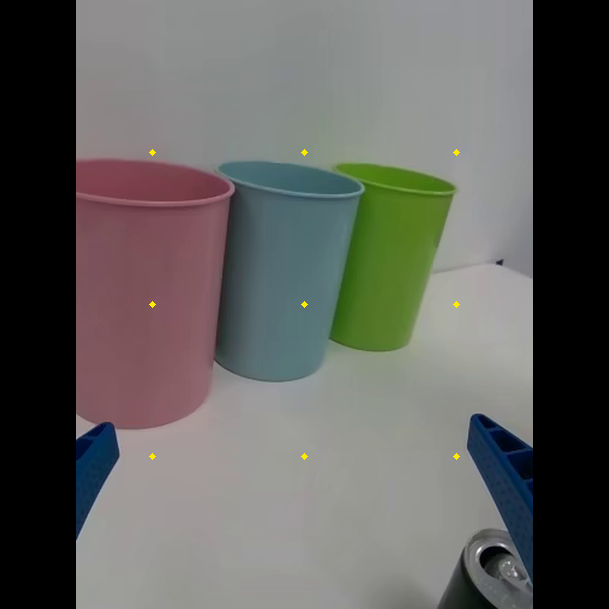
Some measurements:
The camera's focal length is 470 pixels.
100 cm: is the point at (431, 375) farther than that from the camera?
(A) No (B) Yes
(A) No

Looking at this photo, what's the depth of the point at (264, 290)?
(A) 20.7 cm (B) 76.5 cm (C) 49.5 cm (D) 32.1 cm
(C) 49.5 cm

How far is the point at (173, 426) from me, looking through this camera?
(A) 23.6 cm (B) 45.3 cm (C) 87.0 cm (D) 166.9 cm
(B) 45.3 cm

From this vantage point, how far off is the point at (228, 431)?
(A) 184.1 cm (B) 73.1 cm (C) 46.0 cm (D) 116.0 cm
(C) 46.0 cm

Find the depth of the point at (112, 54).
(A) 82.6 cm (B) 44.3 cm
(B) 44.3 cm

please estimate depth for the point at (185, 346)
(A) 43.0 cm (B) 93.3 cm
(A) 43.0 cm

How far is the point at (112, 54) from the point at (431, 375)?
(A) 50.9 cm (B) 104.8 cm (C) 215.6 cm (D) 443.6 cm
(A) 50.9 cm

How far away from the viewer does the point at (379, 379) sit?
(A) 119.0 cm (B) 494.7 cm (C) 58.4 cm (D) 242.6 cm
(C) 58.4 cm

